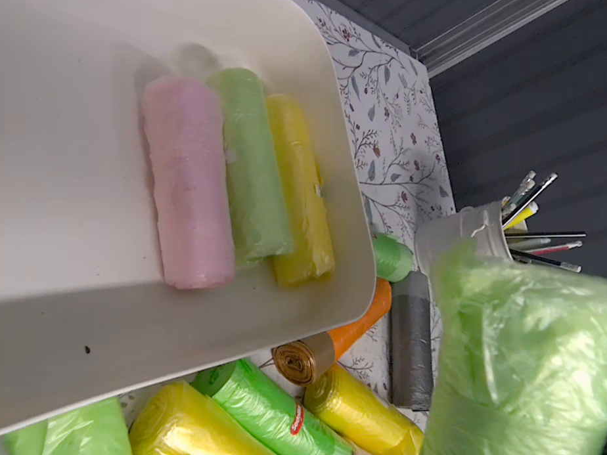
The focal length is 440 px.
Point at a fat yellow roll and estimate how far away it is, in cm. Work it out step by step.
Pixel: (297, 266)
Opposite edges: (279, 94), (306, 280)
Size in the image = sqrt((306 - 279)^2 + (280 - 94)^2) = 188 px
Real size ≈ 15.2 cm
Distance = focal length * real size / size in the image = 440 * 15.2 / 188 = 35.6 cm
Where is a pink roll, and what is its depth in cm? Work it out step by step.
Pixel: (183, 119)
Opposite edges: (153, 185), (225, 178)
Size in the image = sqrt((225 - 153)^2 + (185 - 178)^2) = 72 px
Real size ≈ 4.9 cm
Distance = focal length * real size / size in the image = 440 * 4.9 / 72 = 29.9 cm
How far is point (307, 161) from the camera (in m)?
0.386
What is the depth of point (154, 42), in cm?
34.9
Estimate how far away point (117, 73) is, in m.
0.321
